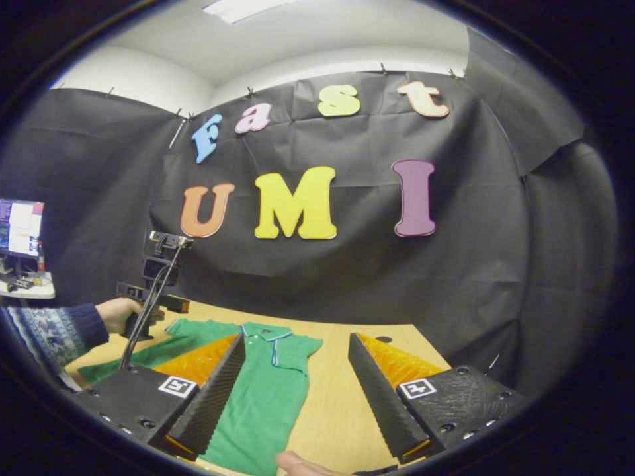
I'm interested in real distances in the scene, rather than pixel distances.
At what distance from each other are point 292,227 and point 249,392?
2.161 feet

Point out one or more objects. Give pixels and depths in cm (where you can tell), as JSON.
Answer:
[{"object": "shirt", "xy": [264, 390], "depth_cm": 30.7}, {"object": "small white side table", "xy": [37, 292]}, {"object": "lit monitor", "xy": [16, 227]}, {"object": "patterned knit sleeve", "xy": [53, 330]}]

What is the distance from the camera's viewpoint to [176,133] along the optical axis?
112.1cm

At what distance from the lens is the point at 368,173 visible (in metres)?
0.735

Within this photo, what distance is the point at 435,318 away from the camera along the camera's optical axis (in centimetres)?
62.3

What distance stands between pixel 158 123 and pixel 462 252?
1950mm

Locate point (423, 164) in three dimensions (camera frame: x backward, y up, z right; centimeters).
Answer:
(-65.8, 30.2, 38.9)

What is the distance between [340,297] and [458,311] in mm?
451

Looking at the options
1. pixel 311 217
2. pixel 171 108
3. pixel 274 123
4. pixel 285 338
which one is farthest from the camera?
pixel 171 108

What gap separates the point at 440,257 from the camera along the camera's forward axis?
2.105 feet

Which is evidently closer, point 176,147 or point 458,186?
point 458,186

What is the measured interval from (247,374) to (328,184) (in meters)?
0.744

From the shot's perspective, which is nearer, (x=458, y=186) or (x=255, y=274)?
(x=458, y=186)

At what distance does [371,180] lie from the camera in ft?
2.391

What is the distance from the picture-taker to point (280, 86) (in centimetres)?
91.9

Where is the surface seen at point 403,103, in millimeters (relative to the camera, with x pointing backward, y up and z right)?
(-691, 675, 398)

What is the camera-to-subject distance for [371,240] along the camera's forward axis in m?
0.727

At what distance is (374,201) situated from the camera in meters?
0.720
